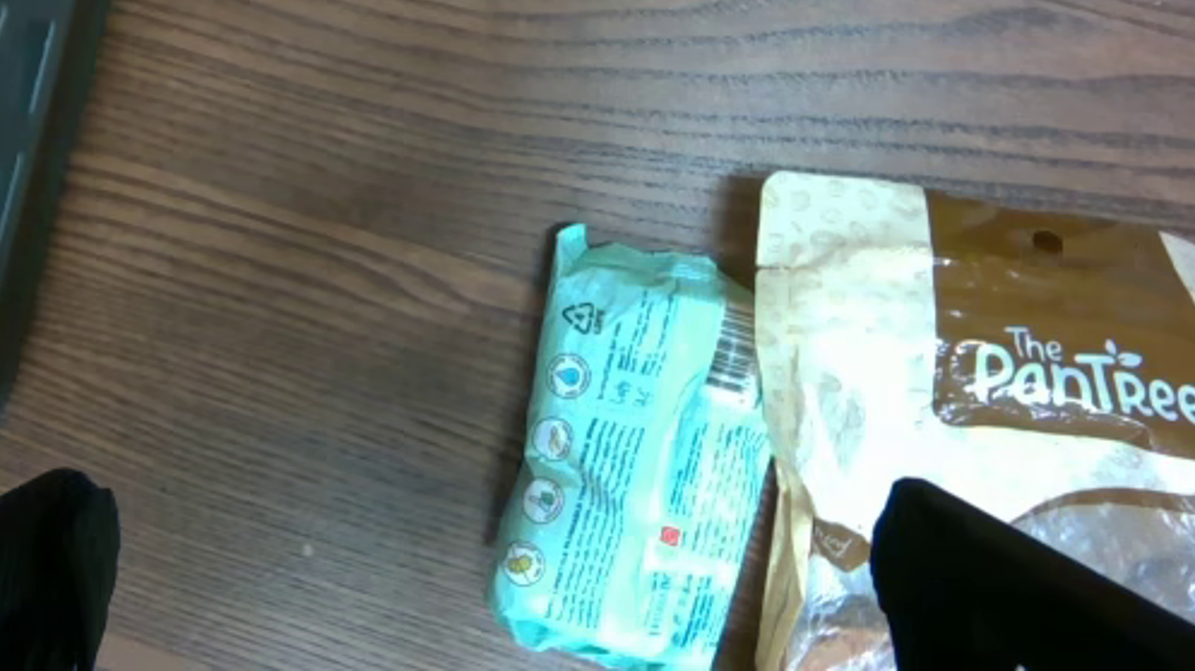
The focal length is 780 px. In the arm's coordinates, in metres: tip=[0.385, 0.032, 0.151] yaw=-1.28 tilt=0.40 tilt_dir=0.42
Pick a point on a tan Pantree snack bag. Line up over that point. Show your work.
Tan Pantree snack bag: pixel (1006, 347)
Going straight down, the gripper lands at: (509, 317)
Gap right in the picture ~ 0.125 m
Gap up in the picture ~ 0.002 m
Picture right, in the arm's axes = (cos(yaw), sin(yaw)) = (cos(-1.28), sin(-1.28)) = (0.287, -0.958)
Picture up, in the arm's axes = (-sin(yaw), cos(yaw)) = (0.958, 0.287)
Move = gap right * picture right + gap up * picture up = 0.125 * (0.287, -0.958) + 0.002 * (0.958, 0.287) = (0.038, -0.119) m
New position = tip + move = (0.385, 0.032) + (0.038, -0.119) = (0.423, -0.087) m
Distance to move = sqrt(0.038**2 + (-0.119)**2) = 0.125 m
Lined up already (within 0.02 m)? 0.125 >= 0.02, so no
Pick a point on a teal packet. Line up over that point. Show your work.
Teal packet: pixel (633, 506)
Going straight down, the gripper lands at: (509, 317)
Gap right in the picture ~ 0.037 m
Gap up in the picture ~ -0.050 m
Picture right, in the arm's axes = (cos(yaw), sin(yaw)) = (cos(-1.28), sin(-1.28)) = (0.287, -0.958)
Picture up, in the arm's axes = (-sin(yaw), cos(yaw)) = (0.958, 0.287)
Move = gap right * picture right + gap up * picture up = 0.037 * (0.287, -0.958) + (-0.050) * (0.958, 0.287) = (-0.037, -0.050) m
New position = tip + move = (0.385, 0.032) + (-0.037, -0.050) = (0.348, -0.018) m
Distance to move = sqrt((-0.037)**2 + (-0.050)**2) = 0.062 m
Lined up already (within 0.02 m)? 0.062 >= 0.02, so no
